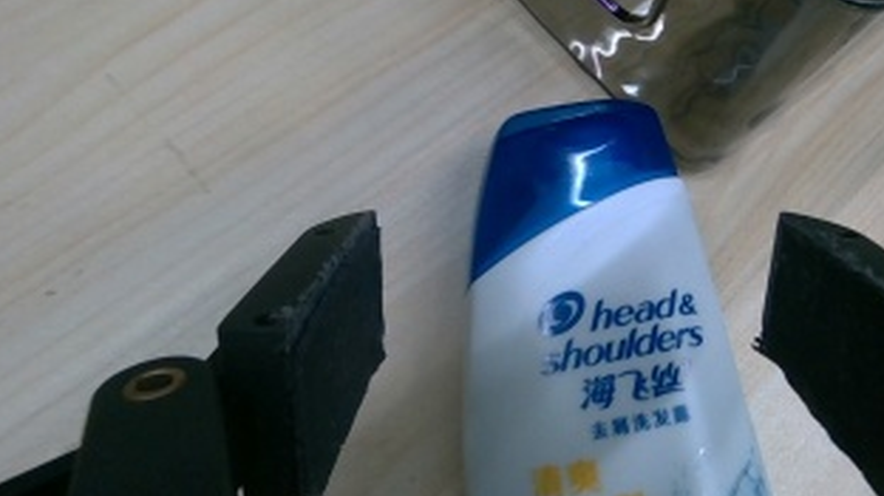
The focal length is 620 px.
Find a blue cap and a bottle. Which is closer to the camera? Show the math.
Blue cap: pixel (585, 148), depth ≈ 13.4 cm
Bottle: pixel (616, 466), depth ≈ 11.1 cm
Compare the depths: 11.1 < 13.4
Answer: bottle
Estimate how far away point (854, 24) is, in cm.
10.7
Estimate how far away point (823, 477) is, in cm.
15.0
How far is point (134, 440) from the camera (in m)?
0.056
